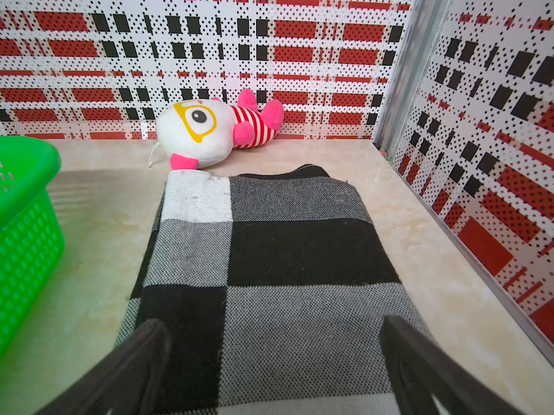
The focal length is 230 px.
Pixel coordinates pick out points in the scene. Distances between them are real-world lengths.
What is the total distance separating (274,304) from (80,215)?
0.899ft

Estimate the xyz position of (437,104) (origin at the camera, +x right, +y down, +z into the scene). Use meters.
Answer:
(0.255, -0.153, 0.380)

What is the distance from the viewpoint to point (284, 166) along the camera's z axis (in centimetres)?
40.4

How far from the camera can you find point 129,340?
0.249 feet

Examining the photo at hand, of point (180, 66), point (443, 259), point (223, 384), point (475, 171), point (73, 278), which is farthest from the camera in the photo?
point (180, 66)

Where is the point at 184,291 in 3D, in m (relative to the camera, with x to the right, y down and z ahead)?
(-0.080, 0.067, 0.197)

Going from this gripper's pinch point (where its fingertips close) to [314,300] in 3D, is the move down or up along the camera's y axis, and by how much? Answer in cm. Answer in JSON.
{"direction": "down", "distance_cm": 2.5}

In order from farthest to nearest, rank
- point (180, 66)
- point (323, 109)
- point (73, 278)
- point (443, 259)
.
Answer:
point (323, 109) > point (180, 66) > point (443, 259) > point (73, 278)

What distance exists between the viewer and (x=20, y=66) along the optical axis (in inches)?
14.27

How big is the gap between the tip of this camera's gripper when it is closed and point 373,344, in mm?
125

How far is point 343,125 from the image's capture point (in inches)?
19.23

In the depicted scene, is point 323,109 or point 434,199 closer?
point 434,199

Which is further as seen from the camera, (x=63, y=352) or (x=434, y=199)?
(x=434, y=199)

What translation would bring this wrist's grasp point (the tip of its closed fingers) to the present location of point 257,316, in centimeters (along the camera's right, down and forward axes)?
(-1.3, 3.3, 9.3)

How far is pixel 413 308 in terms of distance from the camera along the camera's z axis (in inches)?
8.32

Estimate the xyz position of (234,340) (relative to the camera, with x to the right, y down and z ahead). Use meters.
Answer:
(-0.032, 0.094, 0.175)

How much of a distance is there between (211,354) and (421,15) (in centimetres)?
51.7

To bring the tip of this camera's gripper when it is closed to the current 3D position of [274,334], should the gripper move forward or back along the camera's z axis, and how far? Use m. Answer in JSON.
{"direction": "forward", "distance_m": 0.085}

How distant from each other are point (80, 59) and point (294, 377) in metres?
0.522

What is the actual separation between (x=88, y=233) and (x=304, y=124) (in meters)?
0.400

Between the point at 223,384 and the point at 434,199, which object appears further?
the point at 434,199

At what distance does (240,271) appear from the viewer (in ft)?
0.707

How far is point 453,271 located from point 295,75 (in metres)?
0.372

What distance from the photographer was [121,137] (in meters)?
0.453

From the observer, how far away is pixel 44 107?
40.2 cm

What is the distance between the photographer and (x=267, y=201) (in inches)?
11.42

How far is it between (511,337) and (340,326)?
156mm
